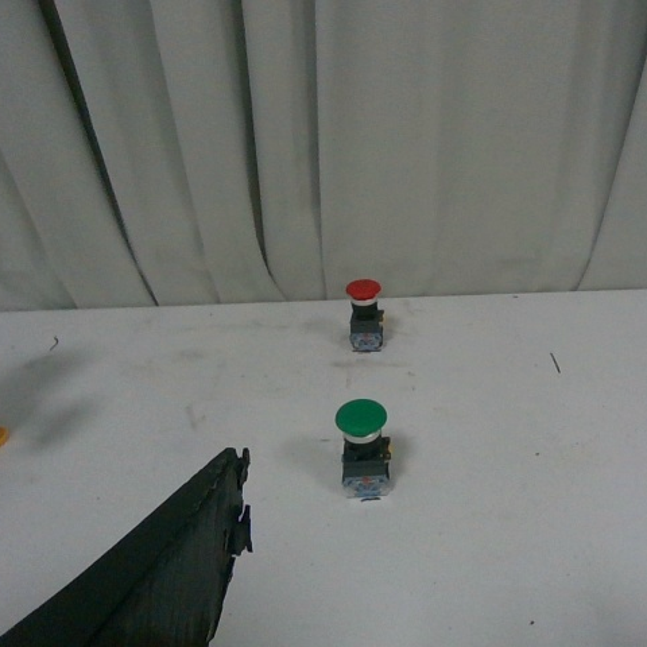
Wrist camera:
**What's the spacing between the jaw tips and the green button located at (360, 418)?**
29.9 cm

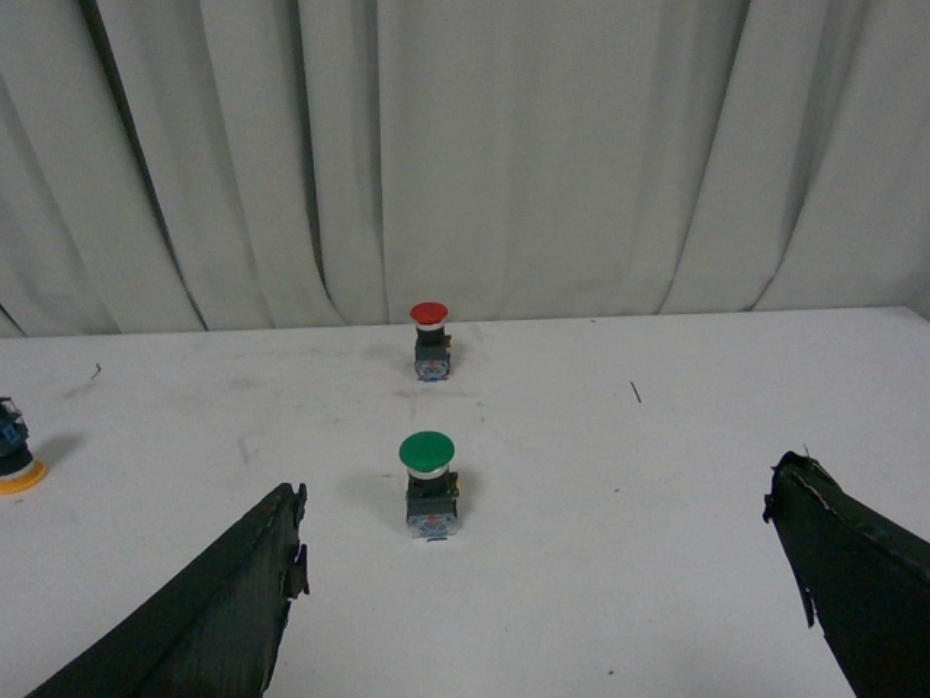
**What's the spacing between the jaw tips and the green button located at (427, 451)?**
29.9 cm

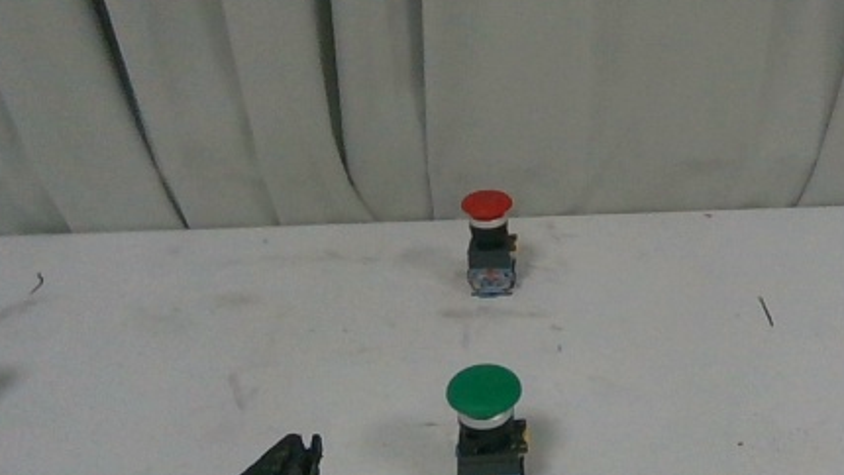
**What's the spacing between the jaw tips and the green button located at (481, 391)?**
30.0 cm

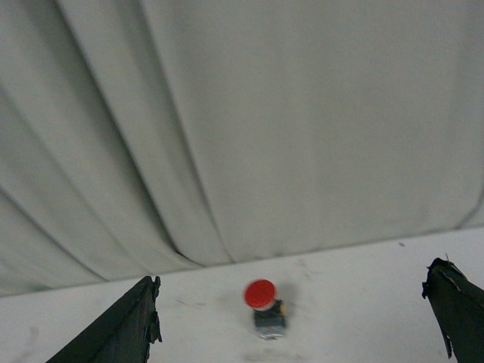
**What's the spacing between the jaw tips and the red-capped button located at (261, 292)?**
28.0 cm

